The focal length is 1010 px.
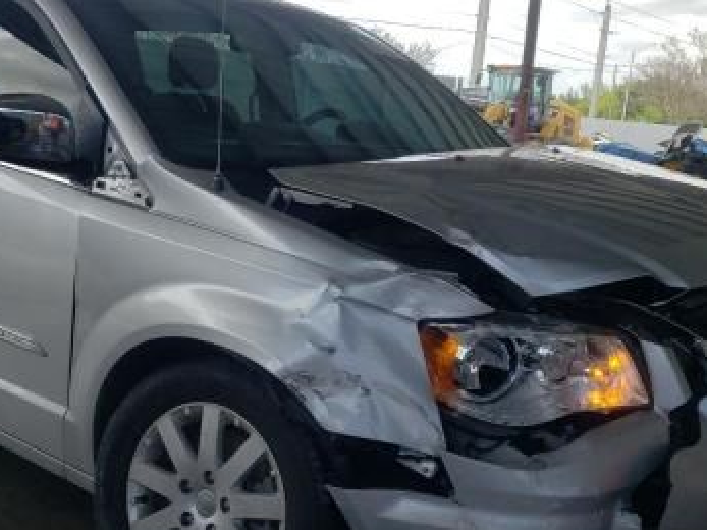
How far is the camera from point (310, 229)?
2.41 meters

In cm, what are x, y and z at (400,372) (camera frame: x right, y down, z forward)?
(10, 23, 220)

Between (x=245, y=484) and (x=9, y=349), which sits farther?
(x=9, y=349)

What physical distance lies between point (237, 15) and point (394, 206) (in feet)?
4.57

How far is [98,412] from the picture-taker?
2.76 metres

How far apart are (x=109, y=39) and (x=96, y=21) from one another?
95 mm

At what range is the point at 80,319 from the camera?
2.76 metres

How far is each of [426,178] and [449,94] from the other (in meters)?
1.43

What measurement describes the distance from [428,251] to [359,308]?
0.26 m

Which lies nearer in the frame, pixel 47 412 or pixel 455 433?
pixel 455 433

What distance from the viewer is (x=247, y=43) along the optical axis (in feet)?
11.0

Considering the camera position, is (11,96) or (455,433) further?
(11,96)

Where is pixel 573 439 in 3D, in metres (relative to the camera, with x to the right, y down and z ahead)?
(0.46, 0.37, 2.17)

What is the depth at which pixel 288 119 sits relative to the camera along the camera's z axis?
10.4 feet

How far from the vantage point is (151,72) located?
2.96 meters

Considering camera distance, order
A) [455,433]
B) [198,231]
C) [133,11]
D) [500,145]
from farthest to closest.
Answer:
[500,145] → [133,11] → [198,231] → [455,433]

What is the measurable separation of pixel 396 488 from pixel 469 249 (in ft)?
1.81

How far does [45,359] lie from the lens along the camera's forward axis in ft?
9.43

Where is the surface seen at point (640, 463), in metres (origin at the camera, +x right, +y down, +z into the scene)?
(0.61, 0.42, 2.19)

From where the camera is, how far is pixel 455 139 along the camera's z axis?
371 cm

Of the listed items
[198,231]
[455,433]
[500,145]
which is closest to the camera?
[455,433]

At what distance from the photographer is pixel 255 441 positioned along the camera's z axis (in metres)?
2.38

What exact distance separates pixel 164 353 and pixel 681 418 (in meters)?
1.28
